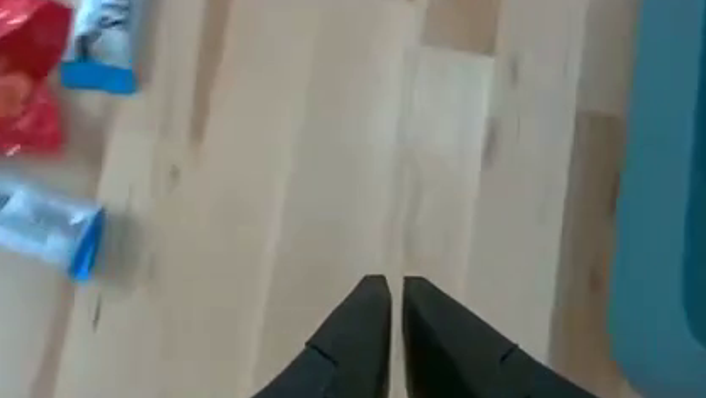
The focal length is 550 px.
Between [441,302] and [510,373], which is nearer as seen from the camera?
[510,373]

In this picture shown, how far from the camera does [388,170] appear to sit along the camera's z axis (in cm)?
26.7

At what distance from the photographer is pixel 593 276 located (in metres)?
0.265

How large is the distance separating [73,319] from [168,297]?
0.145ft

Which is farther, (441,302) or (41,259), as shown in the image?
(41,259)

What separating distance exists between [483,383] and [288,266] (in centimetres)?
19.9

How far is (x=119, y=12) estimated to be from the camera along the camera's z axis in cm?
25.9

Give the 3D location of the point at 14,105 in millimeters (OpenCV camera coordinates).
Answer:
(-152, -42, 245)

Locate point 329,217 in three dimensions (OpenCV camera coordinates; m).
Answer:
(-0.011, 0.009, 0.262)

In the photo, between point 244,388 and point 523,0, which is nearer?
point 244,388

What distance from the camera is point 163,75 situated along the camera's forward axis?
26.6 cm

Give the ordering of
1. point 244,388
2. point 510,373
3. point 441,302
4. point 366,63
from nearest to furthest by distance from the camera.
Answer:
1. point 510,373
2. point 441,302
3. point 244,388
4. point 366,63

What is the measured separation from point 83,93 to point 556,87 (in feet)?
0.761

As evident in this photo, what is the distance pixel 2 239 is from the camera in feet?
0.771

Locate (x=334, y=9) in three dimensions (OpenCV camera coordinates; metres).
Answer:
(-0.009, -0.095, 0.276)

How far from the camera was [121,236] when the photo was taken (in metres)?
0.255

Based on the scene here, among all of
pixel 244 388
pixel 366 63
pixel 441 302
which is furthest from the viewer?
pixel 366 63

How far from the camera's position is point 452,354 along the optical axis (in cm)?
7.2

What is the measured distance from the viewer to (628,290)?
0.755 feet

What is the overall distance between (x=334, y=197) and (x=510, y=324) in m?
0.103

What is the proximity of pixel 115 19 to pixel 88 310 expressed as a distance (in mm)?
137

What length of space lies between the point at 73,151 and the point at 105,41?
0.177 feet

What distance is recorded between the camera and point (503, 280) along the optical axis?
10.33 inches
